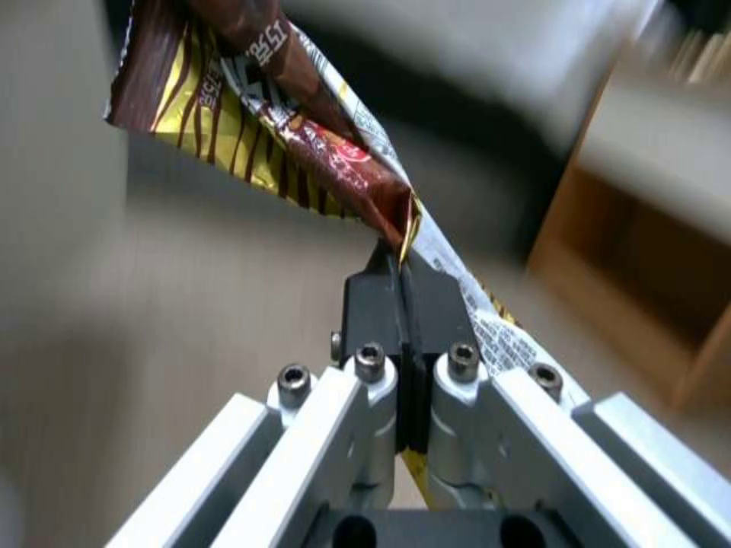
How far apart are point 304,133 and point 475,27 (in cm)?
63.4

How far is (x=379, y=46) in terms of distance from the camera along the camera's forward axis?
0.608 metres

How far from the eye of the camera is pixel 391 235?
5.19 inches

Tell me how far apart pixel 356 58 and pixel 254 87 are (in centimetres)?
52.3

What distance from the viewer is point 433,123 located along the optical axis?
69.1 centimetres

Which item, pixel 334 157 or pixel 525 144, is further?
pixel 525 144

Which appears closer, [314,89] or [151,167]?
[314,89]

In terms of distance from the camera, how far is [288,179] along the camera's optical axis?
14.2 centimetres

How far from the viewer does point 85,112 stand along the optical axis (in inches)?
21.10

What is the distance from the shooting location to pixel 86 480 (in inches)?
11.04

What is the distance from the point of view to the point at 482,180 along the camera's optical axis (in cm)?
77.2

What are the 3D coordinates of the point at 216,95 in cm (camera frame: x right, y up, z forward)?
(-5.4, 5.0, 13.3)

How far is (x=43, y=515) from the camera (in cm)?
25.6

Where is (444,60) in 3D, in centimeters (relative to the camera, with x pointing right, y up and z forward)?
(14.2, 29.1, 65.2)

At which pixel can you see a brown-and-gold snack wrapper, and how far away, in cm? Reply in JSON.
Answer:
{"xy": [259, 107], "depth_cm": 13.1}

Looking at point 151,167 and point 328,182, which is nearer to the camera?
point 328,182

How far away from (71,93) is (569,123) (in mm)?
884

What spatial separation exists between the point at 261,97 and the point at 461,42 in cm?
61.8
